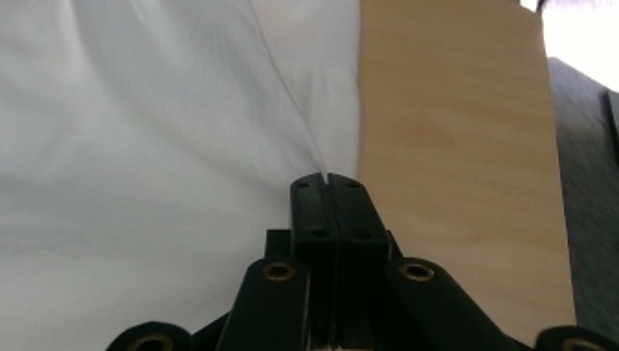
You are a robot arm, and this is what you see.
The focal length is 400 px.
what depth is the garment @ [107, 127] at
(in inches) 8.1 inches
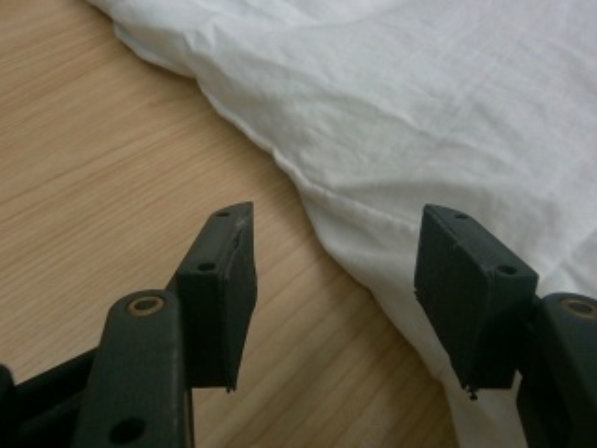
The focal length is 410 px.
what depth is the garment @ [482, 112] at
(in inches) 7.2 inches
